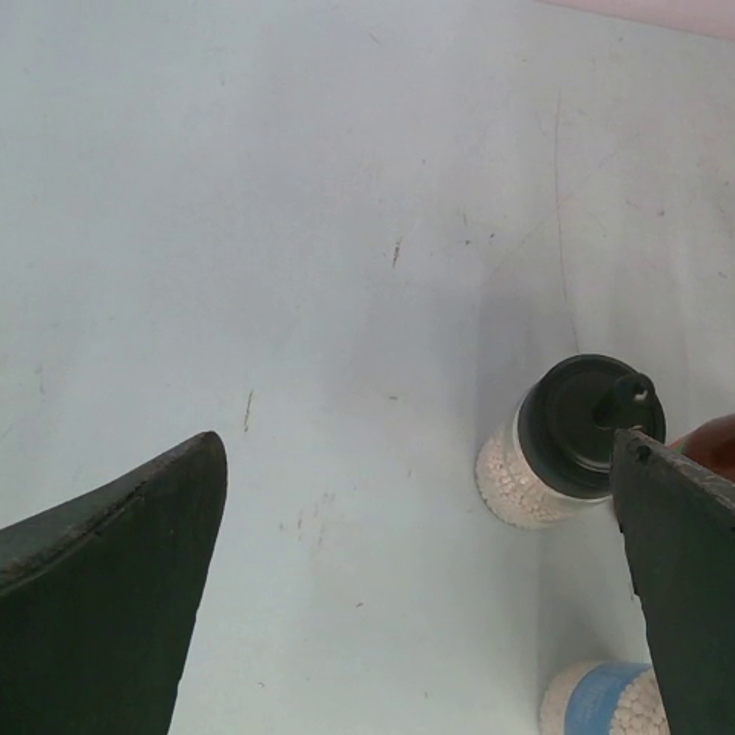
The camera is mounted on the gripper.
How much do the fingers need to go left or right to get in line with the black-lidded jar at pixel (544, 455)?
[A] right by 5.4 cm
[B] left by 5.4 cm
[A]
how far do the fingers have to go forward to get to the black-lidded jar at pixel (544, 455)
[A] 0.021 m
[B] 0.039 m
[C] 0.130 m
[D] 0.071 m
[D]
